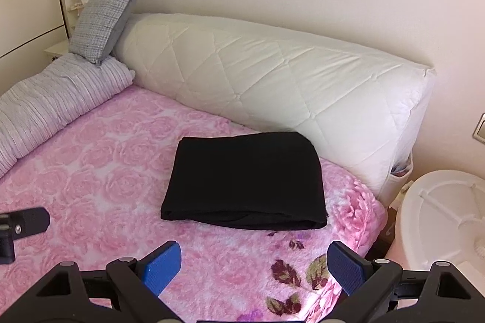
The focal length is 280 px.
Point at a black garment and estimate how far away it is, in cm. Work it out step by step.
Location: (253, 181)
Opposite edges: (170, 181), (322, 181)
Size in the image = 322 − 170 = 152 px
Real size ≈ 32.9 cm
Depth = focal length × real size ÷ size in the image = 280 × 32.9 ÷ 152 = 60.6 cm
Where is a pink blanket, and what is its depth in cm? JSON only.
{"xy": [100, 176], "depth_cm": 67.3}
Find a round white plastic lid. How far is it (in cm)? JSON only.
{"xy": [457, 218], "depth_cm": 51.9}
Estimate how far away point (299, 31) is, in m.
0.655
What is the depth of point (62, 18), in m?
1.387
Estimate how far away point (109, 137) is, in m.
0.793
